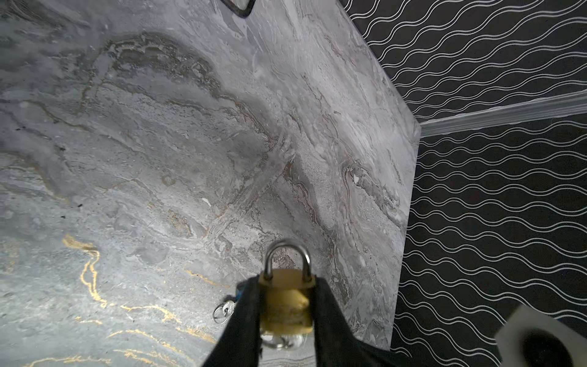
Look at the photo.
narrower than 4 cm, the small brass padlock at (286, 284)?
Answer:
yes
Please report the distance between the lens and the small brass padlock at (286, 284). No need to be exact.
Answer:
8 cm
